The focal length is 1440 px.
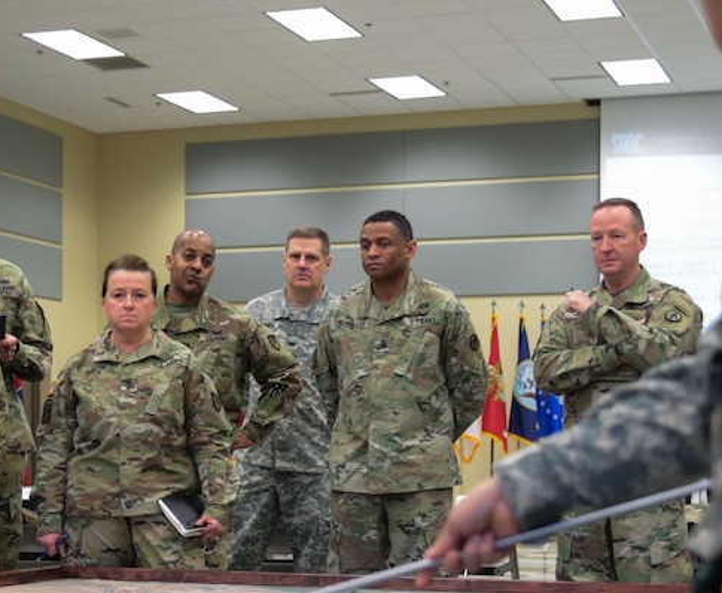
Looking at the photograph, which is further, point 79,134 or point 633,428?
point 79,134

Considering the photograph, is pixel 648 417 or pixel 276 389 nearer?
pixel 648 417

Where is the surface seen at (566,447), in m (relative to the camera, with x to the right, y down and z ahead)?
(0.19, 0.14, 1.36)

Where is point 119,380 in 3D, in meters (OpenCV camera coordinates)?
(-0.70, 0.24, 4.14)

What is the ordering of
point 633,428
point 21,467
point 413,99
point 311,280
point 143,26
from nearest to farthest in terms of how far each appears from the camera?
point 633,428, point 21,467, point 311,280, point 143,26, point 413,99

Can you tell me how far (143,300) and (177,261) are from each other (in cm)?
103

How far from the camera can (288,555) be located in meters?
7.46

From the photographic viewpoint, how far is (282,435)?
5.72m

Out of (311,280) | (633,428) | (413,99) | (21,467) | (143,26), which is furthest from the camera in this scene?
(413,99)

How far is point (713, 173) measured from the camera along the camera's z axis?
38.6 feet

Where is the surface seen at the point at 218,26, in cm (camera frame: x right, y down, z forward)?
(-99, -186, 998)

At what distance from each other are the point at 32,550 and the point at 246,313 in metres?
1.86

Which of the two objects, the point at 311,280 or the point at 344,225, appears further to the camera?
the point at 344,225

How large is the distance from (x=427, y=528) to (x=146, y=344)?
1.18 meters

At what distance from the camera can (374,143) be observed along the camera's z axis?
12739 millimetres

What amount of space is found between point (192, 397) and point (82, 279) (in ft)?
30.3

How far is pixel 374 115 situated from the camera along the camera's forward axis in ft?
41.7

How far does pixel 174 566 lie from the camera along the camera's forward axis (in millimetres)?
3987

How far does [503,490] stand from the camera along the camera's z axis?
1.36 m

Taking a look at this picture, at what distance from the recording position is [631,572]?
14.6 feet

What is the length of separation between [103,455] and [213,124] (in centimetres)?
920

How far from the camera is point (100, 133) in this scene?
13.4 meters

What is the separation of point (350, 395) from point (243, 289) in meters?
7.99
